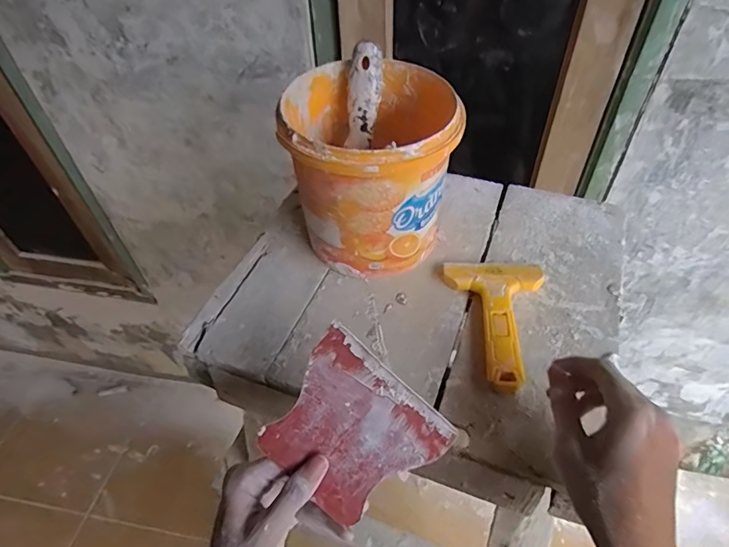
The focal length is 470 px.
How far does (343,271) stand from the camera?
1.619 feet

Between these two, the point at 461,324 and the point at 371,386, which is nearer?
the point at 371,386

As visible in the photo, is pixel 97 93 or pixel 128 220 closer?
pixel 97 93

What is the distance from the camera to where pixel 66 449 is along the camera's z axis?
4.853 ft

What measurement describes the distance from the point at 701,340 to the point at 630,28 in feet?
2.315

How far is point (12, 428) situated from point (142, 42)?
4.402ft

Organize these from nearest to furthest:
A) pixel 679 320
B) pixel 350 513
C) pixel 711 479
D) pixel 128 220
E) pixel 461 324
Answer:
pixel 350 513 → pixel 461 324 → pixel 679 320 → pixel 128 220 → pixel 711 479

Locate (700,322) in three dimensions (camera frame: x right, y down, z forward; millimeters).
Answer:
(690, 100, 924)

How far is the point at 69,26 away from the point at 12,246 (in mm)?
703

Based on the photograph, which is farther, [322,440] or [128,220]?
[128,220]

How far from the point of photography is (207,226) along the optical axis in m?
1.045

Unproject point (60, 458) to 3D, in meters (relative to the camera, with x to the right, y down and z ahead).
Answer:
(-0.901, 0.552, 1.463)

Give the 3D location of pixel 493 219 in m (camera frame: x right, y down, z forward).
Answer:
(0.155, -0.064, 0.552)

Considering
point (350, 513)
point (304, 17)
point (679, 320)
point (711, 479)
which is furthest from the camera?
point (711, 479)

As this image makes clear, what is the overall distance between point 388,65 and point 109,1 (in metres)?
0.504

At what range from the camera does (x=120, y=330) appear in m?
1.436

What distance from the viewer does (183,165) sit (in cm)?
93.1

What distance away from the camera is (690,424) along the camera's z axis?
1175mm

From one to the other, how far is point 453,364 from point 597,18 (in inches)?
19.00

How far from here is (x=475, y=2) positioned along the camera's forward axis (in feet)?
1.994

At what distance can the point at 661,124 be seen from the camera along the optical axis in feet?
2.149

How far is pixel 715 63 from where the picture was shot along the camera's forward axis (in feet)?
1.903

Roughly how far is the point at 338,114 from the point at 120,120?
577 millimetres
